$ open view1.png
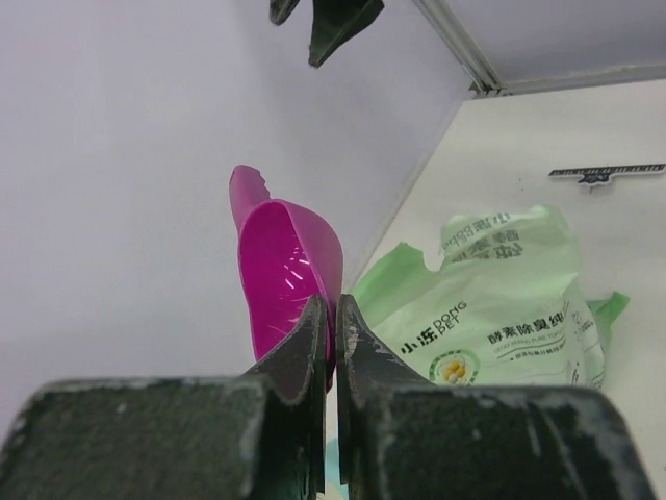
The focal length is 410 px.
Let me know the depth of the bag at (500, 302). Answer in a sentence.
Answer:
The z-distance from the camera to the bag at (500, 302) is 327 millimeters.
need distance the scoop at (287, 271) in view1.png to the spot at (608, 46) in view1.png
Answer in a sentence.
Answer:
The distance from the scoop at (287, 271) in view1.png to the spot at (608, 46) in view1.png is 724 millimeters.
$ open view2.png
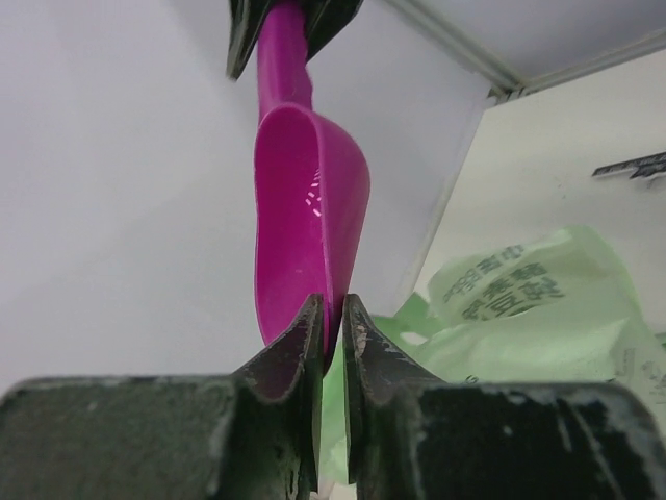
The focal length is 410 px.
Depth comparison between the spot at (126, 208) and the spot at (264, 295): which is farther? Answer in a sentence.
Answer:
Between the spot at (126, 208) and the spot at (264, 295), the more distant from the lens is the spot at (126, 208).
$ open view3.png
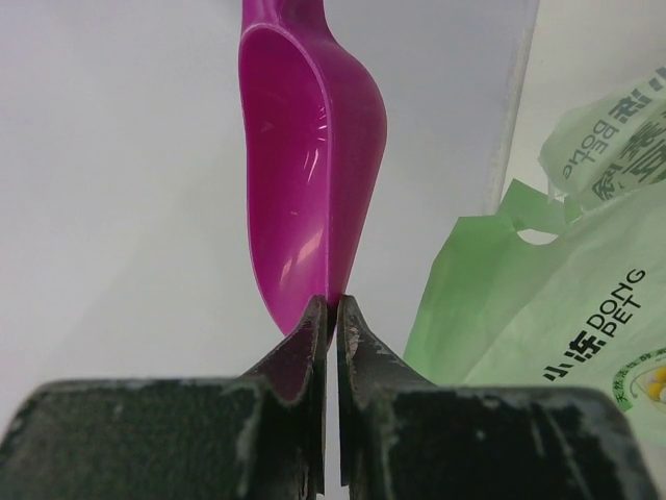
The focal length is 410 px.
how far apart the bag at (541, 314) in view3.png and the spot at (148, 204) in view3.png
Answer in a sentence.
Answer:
The vector from the bag at (541, 314) in view3.png to the spot at (148, 204) in view3.png has a length of 526 millimeters.
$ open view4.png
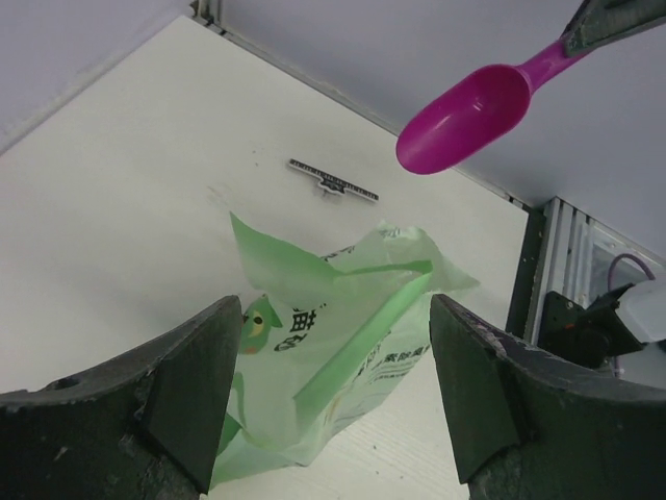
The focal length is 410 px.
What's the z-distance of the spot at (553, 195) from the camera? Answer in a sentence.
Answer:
The range from the camera to the spot at (553, 195) is 764 millimeters.
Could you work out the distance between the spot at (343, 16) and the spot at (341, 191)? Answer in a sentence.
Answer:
The vector from the spot at (343, 16) to the spot at (341, 191) has a length of 298 millimeters.
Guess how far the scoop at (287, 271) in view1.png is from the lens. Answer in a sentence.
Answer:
The scoop at (287, 271) in view1.png is at a depth of 214 millimeters.
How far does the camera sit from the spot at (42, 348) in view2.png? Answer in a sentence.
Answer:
From the lens, the spot at (42, 348) in view2.png is about 565 millimeters away.
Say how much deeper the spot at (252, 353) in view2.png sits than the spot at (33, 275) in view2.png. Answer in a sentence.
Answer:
The range offset of the spot at (252, 353) in view2.png beyond the spot at (33, 275) in view2.png is 120 millimeters.
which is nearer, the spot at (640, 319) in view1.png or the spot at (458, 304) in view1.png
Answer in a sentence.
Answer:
Comparing how far the spot at (640, 319) in view1.png and the spot at (458, 304) in view1.png are from the camera, the nearer is the spot at (458, 304) in view1.png.
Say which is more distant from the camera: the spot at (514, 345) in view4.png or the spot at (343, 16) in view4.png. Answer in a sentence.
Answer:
Of the two, the spot at (514, 345) in view4.png and the spot at (343, 16) in view4.png, the farther is the spot at (343, 16) in view4.png.
